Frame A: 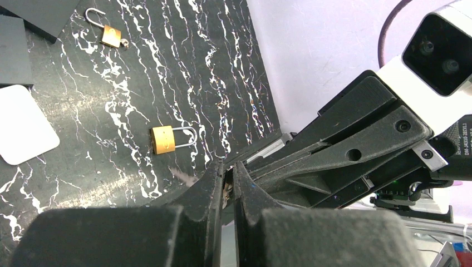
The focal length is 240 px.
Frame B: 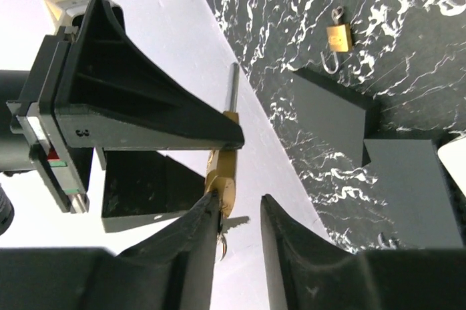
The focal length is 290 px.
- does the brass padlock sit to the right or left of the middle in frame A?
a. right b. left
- b
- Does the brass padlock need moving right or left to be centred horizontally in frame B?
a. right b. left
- b
